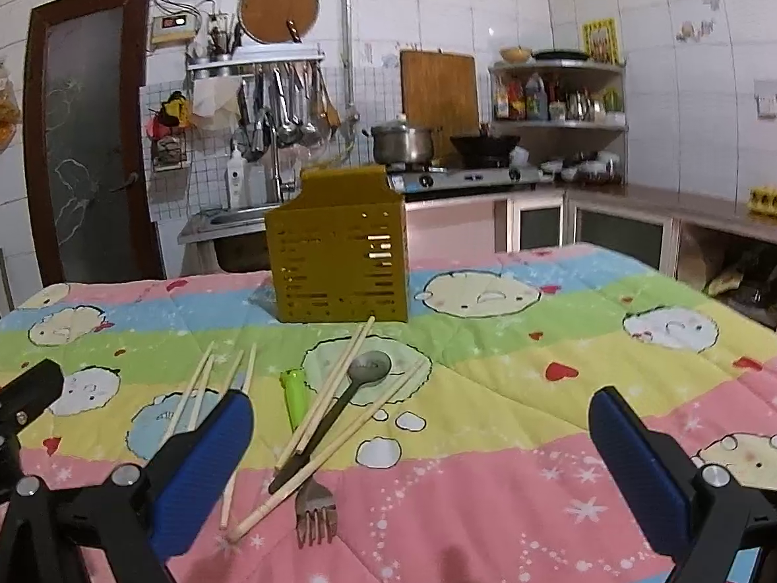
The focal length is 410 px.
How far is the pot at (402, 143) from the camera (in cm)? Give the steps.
Physical span ≈ 23.5 cm
Opposite edges: (372, 147), (432, 141)
Span in the image = √((432 − 372)² + (147 − 141)²) = 60 px
Distance = focal length × physical span ÷ span in the image = 410 × 23.5 ÷ 60 = 160.6 cm
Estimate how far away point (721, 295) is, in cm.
114.5
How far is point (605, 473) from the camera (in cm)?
19.7
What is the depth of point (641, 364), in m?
0.295
